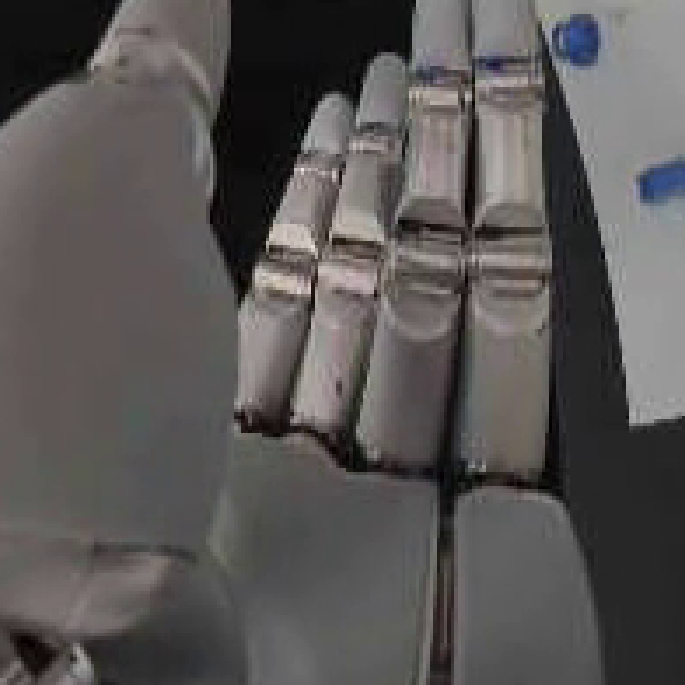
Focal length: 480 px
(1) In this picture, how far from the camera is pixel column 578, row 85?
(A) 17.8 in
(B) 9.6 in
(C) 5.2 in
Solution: B
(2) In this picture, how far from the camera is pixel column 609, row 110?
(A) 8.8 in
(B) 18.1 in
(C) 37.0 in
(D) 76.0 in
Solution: A
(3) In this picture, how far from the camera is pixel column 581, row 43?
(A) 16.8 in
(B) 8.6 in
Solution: B
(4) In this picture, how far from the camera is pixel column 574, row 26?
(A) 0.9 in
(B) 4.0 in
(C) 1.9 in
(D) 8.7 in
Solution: D
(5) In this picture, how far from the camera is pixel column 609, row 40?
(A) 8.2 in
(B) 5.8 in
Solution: A
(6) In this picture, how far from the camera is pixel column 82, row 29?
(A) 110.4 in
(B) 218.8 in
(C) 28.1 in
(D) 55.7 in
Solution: C
